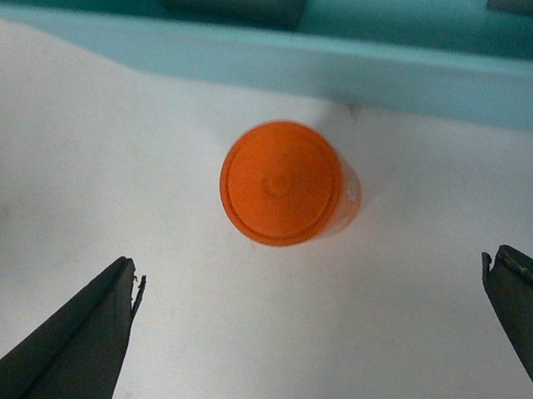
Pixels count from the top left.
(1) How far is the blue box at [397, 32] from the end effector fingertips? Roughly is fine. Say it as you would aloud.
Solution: one hundred seventy-two millimetres
